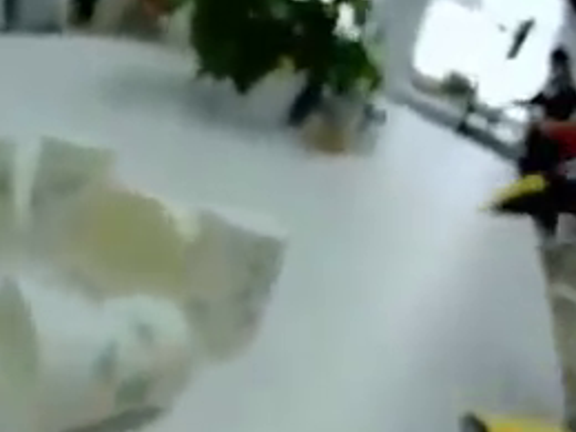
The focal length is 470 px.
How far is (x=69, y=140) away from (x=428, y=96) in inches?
143.25

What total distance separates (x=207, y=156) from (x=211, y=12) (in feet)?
0.932

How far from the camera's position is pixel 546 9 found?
14.741 feet

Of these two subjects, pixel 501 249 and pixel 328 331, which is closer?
pixel 328 331

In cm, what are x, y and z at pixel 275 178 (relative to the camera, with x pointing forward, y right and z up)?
(60.9, -1.5, 4.8)

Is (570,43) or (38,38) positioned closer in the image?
(38,38)

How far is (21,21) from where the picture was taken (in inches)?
84.35

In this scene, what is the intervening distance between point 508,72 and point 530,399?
535.0 centimetres

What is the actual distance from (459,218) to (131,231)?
63.2 cm

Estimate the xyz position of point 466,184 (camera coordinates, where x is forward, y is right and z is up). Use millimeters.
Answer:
(1050, 421, 71)

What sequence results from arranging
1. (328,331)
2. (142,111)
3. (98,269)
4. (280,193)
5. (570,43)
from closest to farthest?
1. (98,269)
2. (328,331)
3. (280,193)
4. (142,111)
5. (570,43)

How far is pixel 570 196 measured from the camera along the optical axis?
309mm

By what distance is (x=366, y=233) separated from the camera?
55.4cm

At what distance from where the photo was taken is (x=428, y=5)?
16.561ft

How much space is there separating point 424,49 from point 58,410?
18.622 feet

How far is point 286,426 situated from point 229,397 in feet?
0.123

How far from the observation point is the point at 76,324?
171 mm

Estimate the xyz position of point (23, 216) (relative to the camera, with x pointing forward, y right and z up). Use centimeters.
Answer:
(28.5, -17.9, 0.0)

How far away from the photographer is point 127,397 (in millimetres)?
187

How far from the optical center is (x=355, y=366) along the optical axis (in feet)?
1.066

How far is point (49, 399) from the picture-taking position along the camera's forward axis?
15.5 centimetres

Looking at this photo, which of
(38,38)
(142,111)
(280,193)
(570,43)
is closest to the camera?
(280,193)

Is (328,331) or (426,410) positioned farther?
(328,331)
